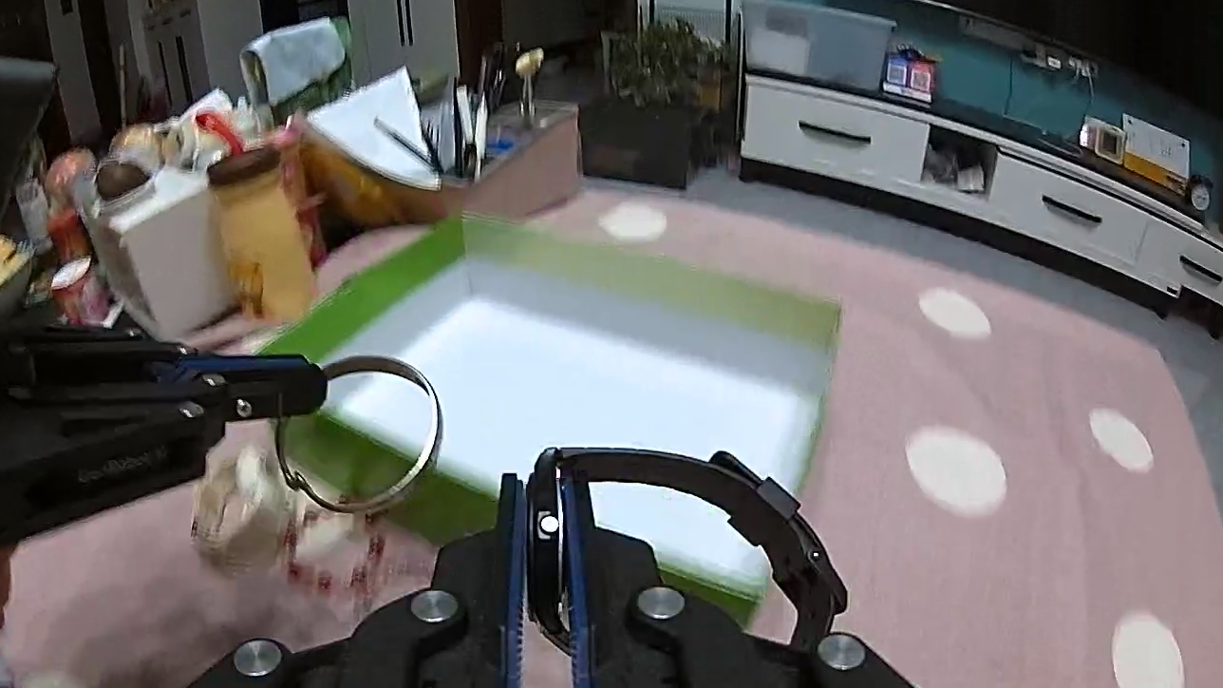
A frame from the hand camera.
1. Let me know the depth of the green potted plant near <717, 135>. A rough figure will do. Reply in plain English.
It's 1947 millimeters away.
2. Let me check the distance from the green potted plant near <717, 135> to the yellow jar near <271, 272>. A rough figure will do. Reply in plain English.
It's about 1857 millimeters.
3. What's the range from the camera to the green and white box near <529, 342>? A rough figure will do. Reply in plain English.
It's 416 millimeters away.
